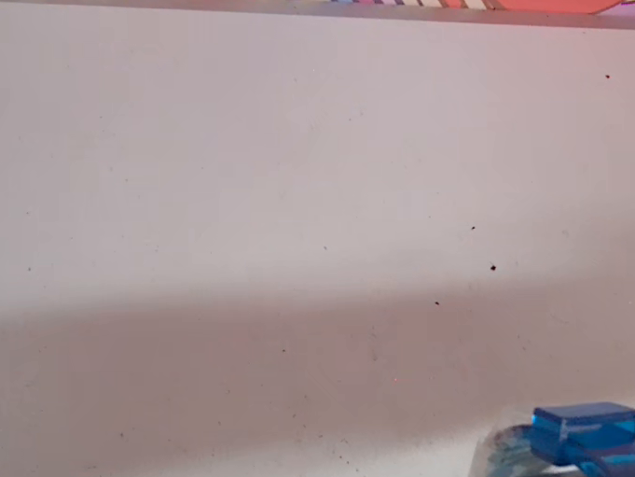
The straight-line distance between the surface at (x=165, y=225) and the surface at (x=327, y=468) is 5.5 in.
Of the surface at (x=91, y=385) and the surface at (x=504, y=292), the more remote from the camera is the surface at (x=504, y=292).
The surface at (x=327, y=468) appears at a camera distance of 10.7 in.
